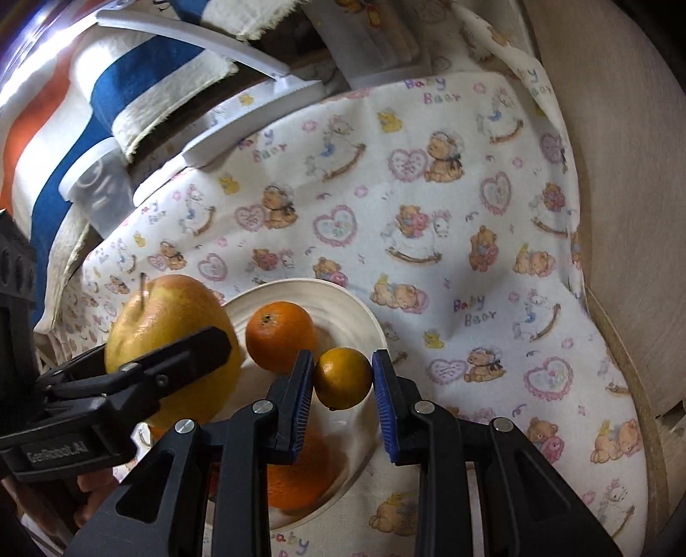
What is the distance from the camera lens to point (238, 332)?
0.723 ft

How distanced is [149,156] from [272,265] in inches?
10.90

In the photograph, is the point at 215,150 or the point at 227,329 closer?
the point at 227,329

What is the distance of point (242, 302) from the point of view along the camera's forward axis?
227mm

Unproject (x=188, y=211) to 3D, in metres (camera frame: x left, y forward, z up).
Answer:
(0.138, 0.199, 0.069)

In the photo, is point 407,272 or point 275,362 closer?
point 275,362

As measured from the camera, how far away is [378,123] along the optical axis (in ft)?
0.514

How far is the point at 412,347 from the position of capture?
0.191 m

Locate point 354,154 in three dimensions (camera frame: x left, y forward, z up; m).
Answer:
(-0.008, 0.172, 0.097)

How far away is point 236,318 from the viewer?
8.89 inches

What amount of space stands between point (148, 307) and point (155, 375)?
0.151ft

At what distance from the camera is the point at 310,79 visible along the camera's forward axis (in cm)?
17.5

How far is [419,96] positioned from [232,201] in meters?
0.165

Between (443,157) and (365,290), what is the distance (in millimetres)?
123

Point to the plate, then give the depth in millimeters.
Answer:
[368,325], 161 millimeters

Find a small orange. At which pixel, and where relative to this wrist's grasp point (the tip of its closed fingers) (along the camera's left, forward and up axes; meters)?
(343, 377), offset (0.001, -0.022, -0.001)

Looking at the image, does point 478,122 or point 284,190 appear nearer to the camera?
point 478,122

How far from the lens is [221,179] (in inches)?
7.19

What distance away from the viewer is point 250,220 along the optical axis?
0.206 metres
